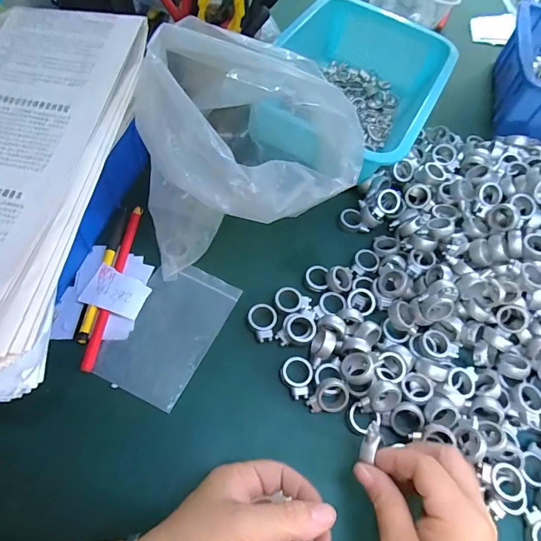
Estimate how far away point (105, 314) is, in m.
0.36
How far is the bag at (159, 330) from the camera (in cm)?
35.0
